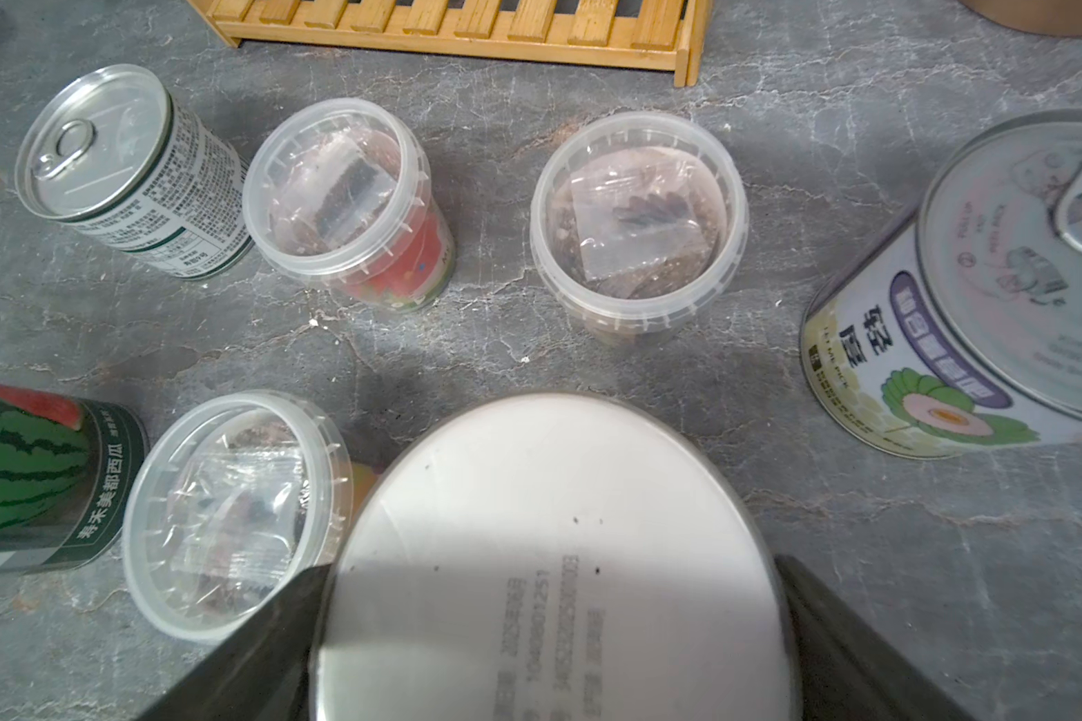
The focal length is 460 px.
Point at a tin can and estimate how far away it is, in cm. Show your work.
Location: (122, 170)
Edges: (112, 246), (177, 103)
Size in pixels = √((177 - 112)² + (246 - 103)²) = 157 px
Actual size ≈ 6.7 cm
Depth = focal length × actual size / size in pixels = 460 × 6.7 / 157 = 19.6 cm
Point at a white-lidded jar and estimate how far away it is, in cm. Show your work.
Location: (343, 216)
Edges: (329, 288), (384, 109)
Size in pixels = √((384 - 329)² + (288 - 109)²) = 187 px
Actual size ≈ 6.6 cm
Depth = focal length × actual size / size in pixels = 460 × 6.6 / 187 = 16.2 cm
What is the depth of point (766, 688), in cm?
6.8
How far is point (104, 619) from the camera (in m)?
0.207
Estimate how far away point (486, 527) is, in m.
0.077
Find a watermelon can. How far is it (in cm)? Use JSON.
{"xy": [16, 466], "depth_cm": 17.6}
